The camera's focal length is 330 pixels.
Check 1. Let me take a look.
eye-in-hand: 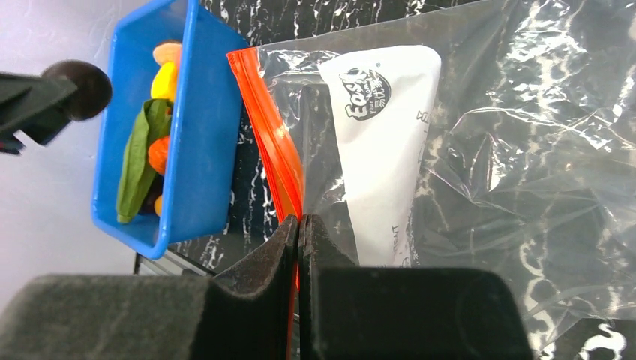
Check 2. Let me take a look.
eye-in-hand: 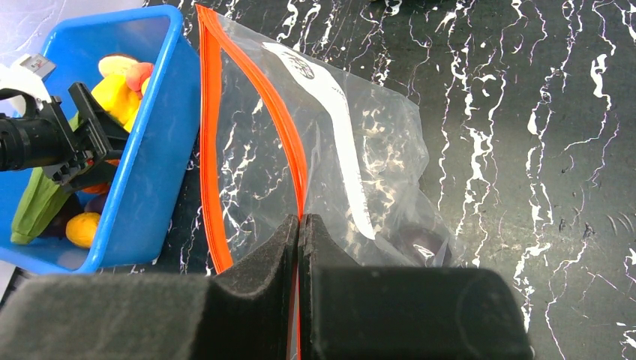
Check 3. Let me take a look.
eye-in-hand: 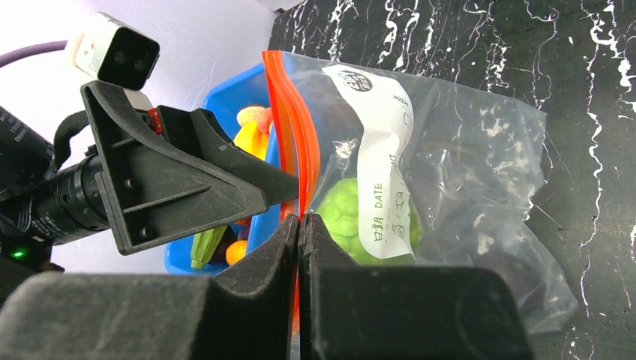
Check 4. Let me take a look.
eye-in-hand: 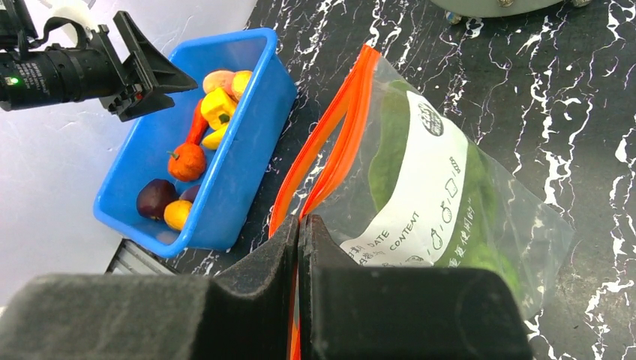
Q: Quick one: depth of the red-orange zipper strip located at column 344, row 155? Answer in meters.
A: 0.149 metres
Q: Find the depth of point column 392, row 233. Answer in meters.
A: 0.165 metres
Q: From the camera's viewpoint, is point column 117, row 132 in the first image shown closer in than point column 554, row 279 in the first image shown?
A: nope
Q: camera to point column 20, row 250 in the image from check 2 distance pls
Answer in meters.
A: 0.437 metres
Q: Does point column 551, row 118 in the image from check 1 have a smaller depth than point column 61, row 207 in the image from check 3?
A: nope
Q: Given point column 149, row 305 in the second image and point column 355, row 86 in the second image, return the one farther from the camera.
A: point column 355, row 86 in the second image
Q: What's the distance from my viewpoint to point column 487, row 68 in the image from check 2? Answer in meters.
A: 0.394 metres
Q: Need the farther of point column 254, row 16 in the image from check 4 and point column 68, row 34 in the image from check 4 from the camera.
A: point column 254, row 16 in the image from check 4
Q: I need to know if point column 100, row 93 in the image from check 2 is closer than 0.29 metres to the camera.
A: nope
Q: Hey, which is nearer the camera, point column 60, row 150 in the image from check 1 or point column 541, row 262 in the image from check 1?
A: point column 541, row 262 in the image from check 1
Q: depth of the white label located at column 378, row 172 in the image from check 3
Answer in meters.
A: 0.173 metres
